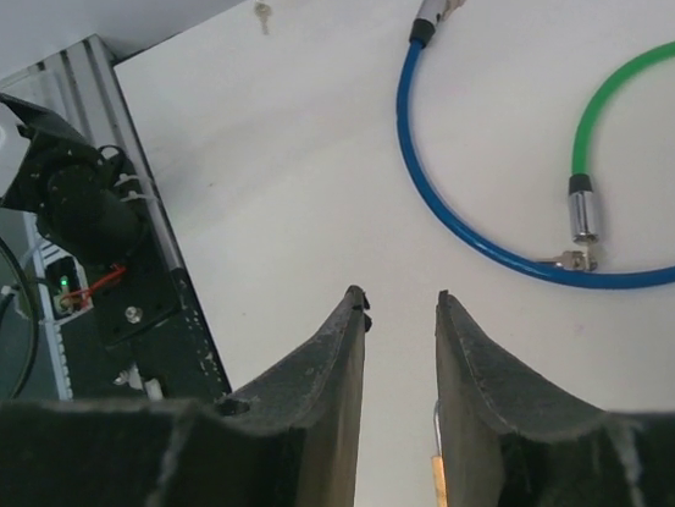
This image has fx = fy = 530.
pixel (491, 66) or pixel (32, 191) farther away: pixel (491, 66)
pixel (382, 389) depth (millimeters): 400
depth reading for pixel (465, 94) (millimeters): 498
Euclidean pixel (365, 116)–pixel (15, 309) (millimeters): 372
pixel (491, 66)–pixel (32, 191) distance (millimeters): 409
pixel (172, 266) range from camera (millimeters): 495
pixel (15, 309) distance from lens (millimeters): 525
